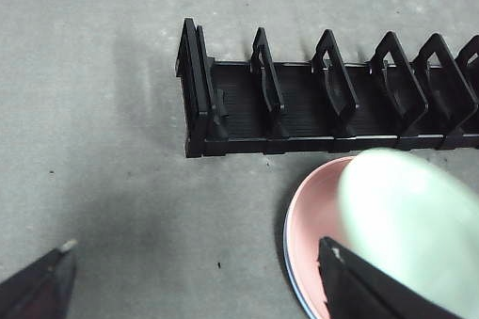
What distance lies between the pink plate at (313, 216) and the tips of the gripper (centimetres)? approx. 31.0 centimetres
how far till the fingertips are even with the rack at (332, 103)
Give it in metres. approx. 0.349 metres
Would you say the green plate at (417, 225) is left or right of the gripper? right
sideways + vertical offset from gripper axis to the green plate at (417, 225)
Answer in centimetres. 19.8 centimetres right, 13.0 centimetres down
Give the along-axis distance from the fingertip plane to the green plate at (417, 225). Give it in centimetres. approx. 23.6 centimetres
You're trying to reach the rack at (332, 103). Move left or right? right
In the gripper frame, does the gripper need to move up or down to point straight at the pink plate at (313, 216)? down
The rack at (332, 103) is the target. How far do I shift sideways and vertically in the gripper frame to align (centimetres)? 14.5 centimetres right, 4.5 centimetres down
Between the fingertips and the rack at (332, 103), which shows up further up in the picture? the rack at (332, 103)
